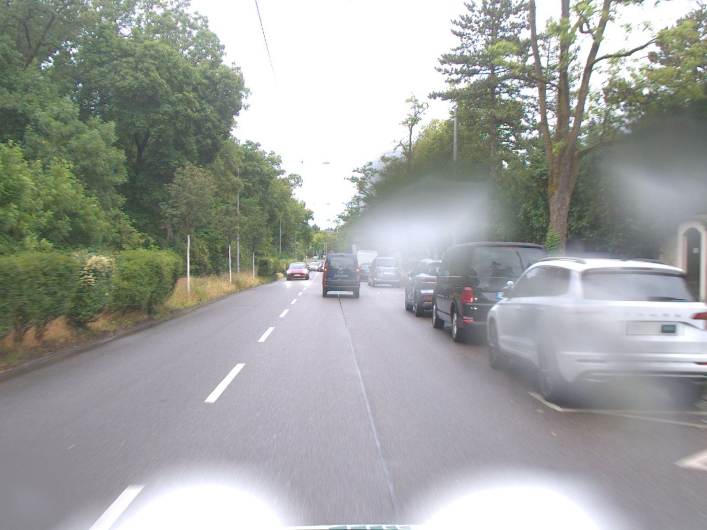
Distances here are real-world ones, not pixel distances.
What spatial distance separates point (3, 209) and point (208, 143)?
22112 millimetres

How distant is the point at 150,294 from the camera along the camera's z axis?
1795 cm

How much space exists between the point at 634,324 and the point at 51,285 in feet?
30.2

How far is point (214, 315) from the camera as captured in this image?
20398 millimetres

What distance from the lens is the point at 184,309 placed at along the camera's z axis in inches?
903

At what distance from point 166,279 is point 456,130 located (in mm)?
31026

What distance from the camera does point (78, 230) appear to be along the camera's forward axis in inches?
1168

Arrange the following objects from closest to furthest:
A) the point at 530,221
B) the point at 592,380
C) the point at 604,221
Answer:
the point at 592,380
the point at 604,221
the point at 530,221

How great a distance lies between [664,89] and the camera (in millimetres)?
16385

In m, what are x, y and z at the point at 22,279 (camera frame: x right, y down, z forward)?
(-5.10, 0.21, 10.96)

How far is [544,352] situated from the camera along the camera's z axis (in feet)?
27.9

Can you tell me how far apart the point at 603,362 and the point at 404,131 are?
148ft

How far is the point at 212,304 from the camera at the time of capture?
84.3 ft

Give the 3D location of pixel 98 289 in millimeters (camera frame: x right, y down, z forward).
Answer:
(-5044, 458, 14056)

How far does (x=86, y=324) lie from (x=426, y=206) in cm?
4255

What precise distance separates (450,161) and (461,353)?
41.3 meters

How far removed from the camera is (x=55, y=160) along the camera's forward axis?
105 feet

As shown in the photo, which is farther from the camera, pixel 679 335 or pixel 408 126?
pixel 408 126

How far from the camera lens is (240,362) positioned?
424 inches

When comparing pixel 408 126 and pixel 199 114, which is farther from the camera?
pixel 408 126

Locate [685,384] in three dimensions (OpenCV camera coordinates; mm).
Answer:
(3668, 1255, 7926)

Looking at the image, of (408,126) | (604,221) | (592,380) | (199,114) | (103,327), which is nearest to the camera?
(592,380)

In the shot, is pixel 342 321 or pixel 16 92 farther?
pixel 16 92
